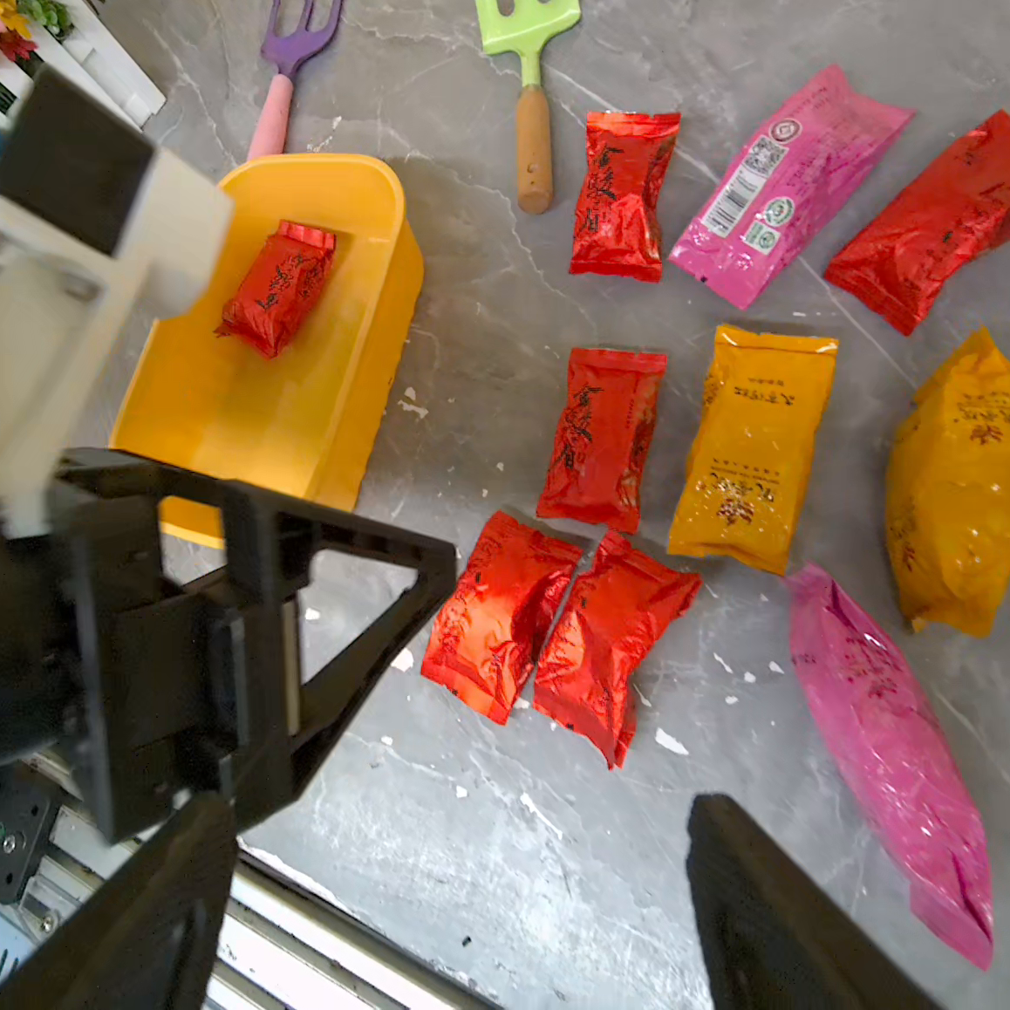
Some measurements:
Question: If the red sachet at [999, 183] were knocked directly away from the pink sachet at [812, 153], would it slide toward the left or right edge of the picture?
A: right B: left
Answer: A

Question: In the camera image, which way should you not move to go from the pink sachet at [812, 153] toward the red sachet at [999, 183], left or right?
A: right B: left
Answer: B

